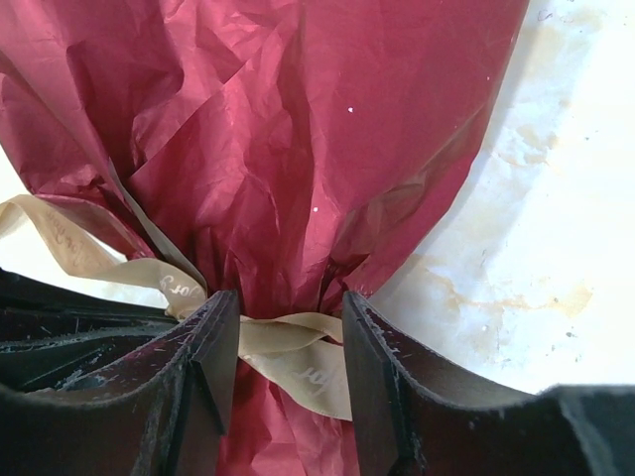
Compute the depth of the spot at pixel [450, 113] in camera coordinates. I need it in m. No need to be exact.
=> 0.15 m
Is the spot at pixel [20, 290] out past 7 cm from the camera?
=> Yes
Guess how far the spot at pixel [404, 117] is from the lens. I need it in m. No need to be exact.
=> 0.14 m
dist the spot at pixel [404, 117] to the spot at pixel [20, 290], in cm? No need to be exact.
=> 16 cm
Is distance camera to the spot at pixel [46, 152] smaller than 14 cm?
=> No
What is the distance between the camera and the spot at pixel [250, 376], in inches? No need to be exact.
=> 7 in
